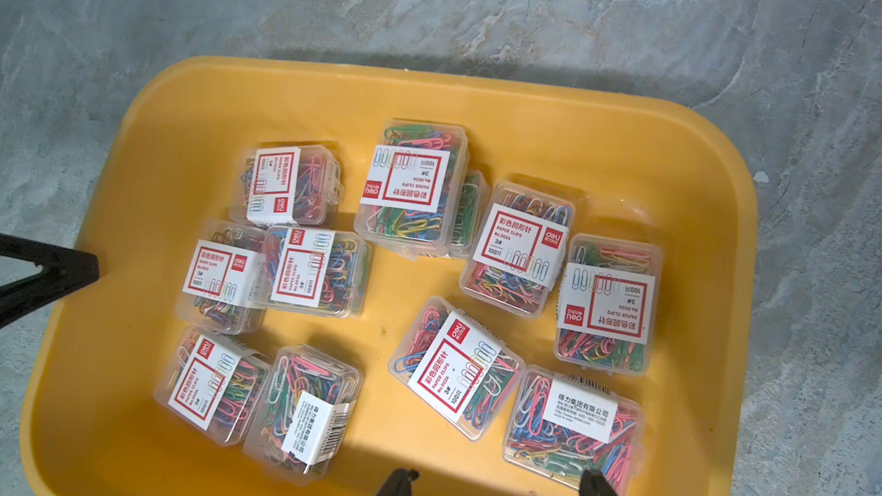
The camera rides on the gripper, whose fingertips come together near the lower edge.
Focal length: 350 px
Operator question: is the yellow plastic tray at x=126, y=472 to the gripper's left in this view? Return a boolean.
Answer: true
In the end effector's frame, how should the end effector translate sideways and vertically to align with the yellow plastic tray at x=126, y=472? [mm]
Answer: 227 millimetres left, 104 millimetres down
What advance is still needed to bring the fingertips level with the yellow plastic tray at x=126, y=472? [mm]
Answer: roughly 85 millimetres
